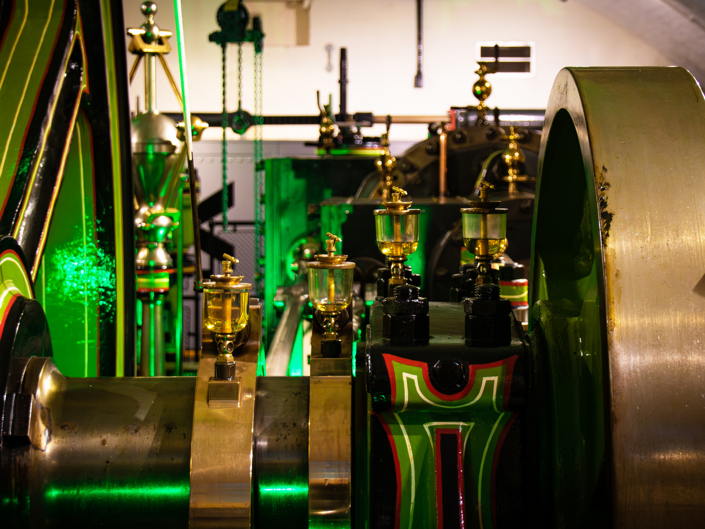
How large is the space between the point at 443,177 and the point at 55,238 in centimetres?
245

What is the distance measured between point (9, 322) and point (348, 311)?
63 cm

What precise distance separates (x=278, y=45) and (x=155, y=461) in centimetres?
834

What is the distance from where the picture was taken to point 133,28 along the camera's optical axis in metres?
2.91

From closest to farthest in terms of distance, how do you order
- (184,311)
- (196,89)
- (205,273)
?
(205,273) < (184,311) < (196,89)

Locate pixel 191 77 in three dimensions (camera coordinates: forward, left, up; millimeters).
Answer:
(8840, 1962, 2285)

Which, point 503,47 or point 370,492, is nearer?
point 370,492

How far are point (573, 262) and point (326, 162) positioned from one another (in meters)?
3.56

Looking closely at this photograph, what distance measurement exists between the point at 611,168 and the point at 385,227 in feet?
2.51

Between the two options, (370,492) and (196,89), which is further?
(196,89)

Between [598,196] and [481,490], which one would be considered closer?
[598,196]

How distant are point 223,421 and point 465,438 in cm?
37

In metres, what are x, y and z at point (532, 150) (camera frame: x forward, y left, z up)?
(3.93, -0.99, 0.62)

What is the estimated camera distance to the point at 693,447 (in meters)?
0.79

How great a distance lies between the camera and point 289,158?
15.2ft

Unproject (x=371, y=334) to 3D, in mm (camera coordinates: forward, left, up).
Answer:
(1180, -31, -114)

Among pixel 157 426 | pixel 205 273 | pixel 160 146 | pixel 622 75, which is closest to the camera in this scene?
pixel 622 75

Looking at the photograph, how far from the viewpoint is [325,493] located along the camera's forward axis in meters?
1.11

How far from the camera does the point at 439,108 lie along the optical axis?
8.81m

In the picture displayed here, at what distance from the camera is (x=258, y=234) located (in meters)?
4.87

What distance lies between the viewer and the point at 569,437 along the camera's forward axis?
1.02m

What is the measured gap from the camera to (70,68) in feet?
5.34

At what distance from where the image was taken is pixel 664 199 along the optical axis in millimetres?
838
